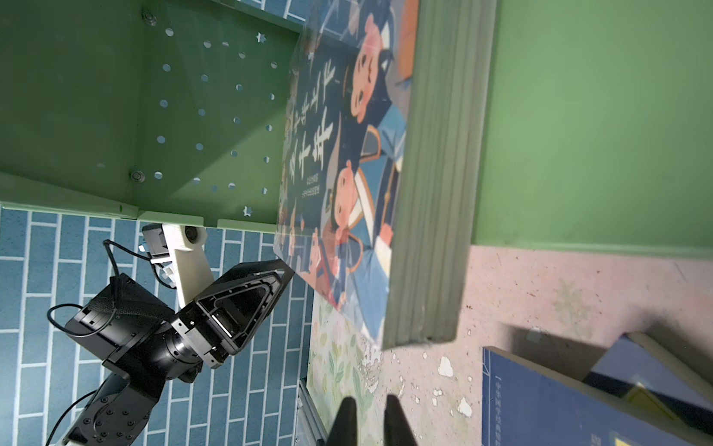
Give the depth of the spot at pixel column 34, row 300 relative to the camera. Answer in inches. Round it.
22 in.
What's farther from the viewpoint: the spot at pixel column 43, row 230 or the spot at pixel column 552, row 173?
The spot at pixel column 43, row 230.
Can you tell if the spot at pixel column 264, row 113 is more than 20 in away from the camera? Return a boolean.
False
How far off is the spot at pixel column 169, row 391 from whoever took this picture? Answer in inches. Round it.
25 in.
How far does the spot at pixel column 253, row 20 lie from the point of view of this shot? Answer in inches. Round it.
12 in.
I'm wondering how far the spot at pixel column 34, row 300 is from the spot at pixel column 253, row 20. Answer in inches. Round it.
26 in.
